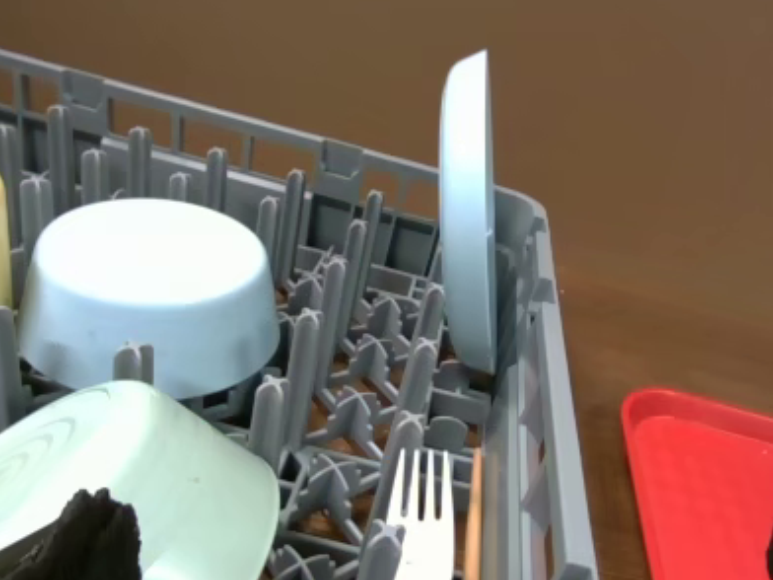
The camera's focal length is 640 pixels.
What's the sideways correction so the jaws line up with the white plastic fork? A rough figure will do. left: 9 millimetres
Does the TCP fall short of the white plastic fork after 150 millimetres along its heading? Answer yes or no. no
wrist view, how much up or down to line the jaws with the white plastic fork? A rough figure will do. down: 102 millimetres
